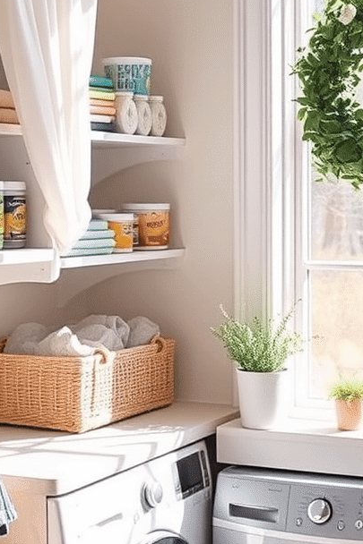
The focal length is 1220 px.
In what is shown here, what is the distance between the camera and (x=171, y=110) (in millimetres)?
3267

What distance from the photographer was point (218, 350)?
325 cm

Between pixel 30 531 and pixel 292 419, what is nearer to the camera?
pixel 30 531

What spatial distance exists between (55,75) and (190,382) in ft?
3.27

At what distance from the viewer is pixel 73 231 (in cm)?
274

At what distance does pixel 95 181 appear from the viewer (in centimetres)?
336

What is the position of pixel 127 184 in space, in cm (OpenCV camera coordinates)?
(-15, -24, 335)

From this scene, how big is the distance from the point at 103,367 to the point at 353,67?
3.18 feet

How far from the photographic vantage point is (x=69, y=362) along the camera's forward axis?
2.86 meters

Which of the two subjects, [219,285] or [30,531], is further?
[219,285]

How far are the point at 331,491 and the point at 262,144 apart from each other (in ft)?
2.98

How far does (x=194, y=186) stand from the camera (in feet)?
10.7

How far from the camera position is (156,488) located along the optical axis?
2725 millimetres

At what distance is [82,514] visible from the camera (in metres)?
2.45

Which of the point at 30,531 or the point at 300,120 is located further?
the point at 300,120

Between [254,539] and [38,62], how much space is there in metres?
1.21

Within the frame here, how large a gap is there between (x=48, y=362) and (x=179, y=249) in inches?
22.2

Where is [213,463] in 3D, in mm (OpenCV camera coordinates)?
(83, 491, 3111)

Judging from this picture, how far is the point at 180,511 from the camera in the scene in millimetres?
2832

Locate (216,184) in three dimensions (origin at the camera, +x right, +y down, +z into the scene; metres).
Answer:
(0.09, -0.23, 3.21)

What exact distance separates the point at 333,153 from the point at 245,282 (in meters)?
0.43
